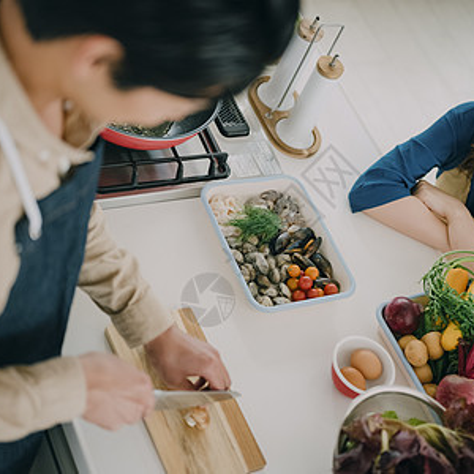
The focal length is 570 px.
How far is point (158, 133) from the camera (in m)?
1.183
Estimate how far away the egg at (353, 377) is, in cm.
109.2
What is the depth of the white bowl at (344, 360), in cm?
113.8
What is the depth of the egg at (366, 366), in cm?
112.0
